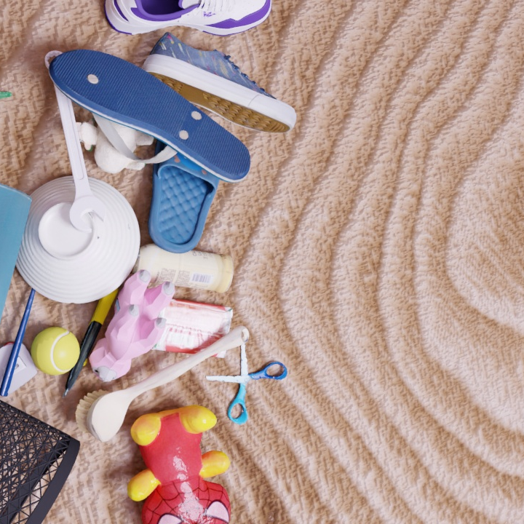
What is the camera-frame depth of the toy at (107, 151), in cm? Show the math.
Edge pixels: (79, 122), (148, 145)
True size across the view ≈ 10.2 cm
Size in the image = √((148 − 79)² + (145 − 122)²) = 73 px
Focal length ≈ 670 px
Distance from the camera = focal length × true size ÷ size in the image = 670 × 10.2 ÷ 73 = 93.6 cm
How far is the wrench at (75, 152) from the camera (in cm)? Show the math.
Edge pixels: (59, 51), (89, 231)
True size across the view ≈ 24.0 cm
Size in the image = √((89 − 59)² + (231 − 51)²) = 182 px
Distance from the camera = focal length × true size ÷ size in the image = 670 × 24.0 ÷ 182 = 88.4 cm
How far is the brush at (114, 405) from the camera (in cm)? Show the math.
Edge pixels: (91, 435), (244, 326)
True size across the view ≈ 26.1 cm
Size in the image = √((244 − 91)² + (435 − 326)²) = 188 px
Distance from the camera = focal length × true size ÷ size in the image = 670 × 26.1 ÷ 188 = 93.0 cm
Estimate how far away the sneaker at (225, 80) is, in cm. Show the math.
Edge pixels: (153, 46), (293, 126)
True size across the view ≈ 22.8 cm
Size in the image = √((293 − 153)² + (126 − 46)²) = 161 px
Distance from the camera = focal length × true size ÷ size in the image = 670 × 22.8 ÷ 161 = 94.9 cm
